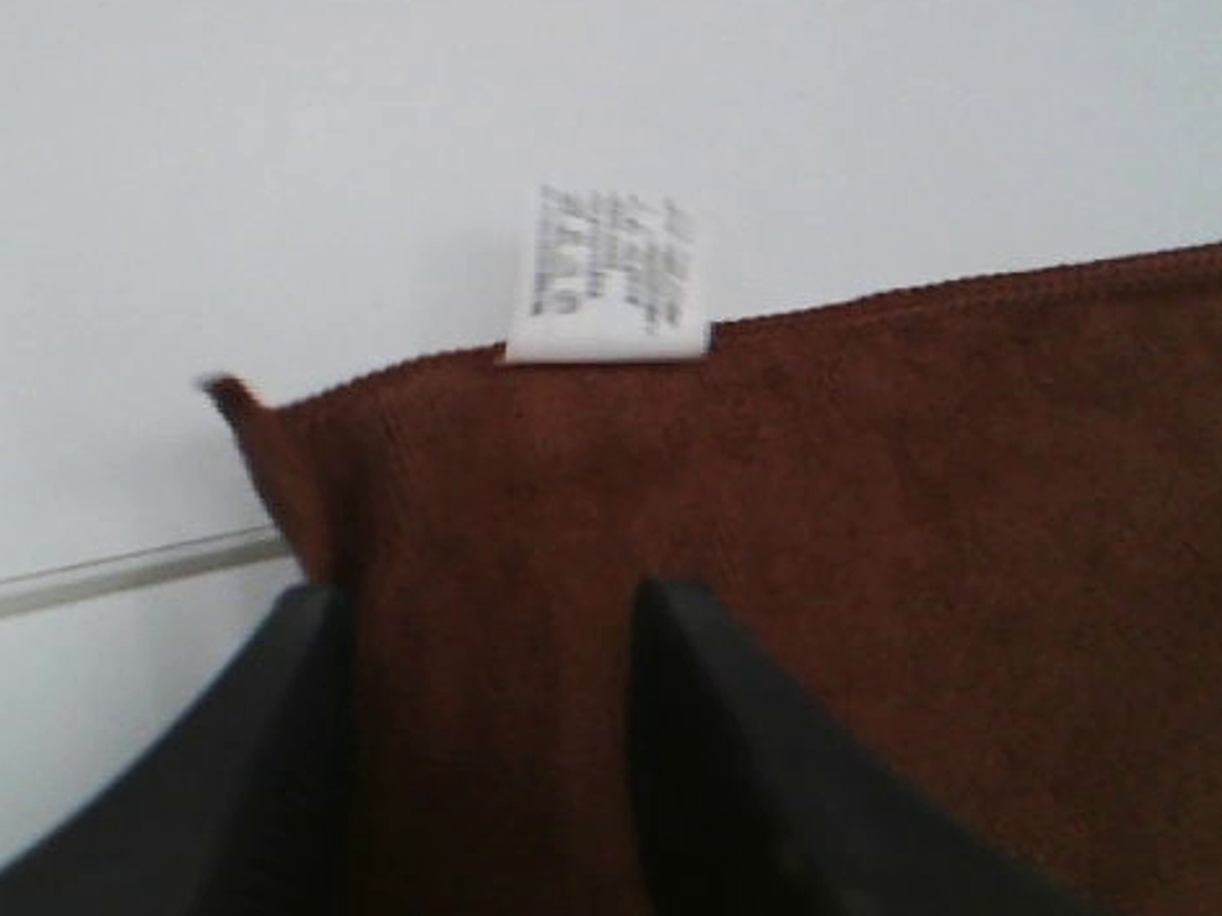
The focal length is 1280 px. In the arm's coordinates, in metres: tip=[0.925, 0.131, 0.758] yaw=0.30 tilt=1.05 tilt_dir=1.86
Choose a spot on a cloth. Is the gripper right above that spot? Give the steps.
Cloth: at (963, 551)
Going straight down, the gripper lands at: (476, 808)
Gap right in the image ~ 0.066 m
Gap up in the image ~ 0.036 m
Image right, in the arm's axes = (cos(yaw), sin(yaw)) = (cos(0.30), sin(0.30)) = (0.955, 0.296)
Image up, in the arm's axes = (-sin(yaw), cos(yaw)) = (-0.296, 0.955)
Move = gap right * image right + gap up * image up = 0.066 * (0.955, 0.296) + 0.036 * (-0.296, 0.955) = (0.052, 0.054) m
Target = tip + move = (0.925, 0.131) + (0.052, 0.054) = (0.977, 0.185) m
Length of the move = sqrt(0.052**2 + 0.054**2) = 0.075 m
Lined up (within 0.02 m)? 0.075 >= 0.02, so no
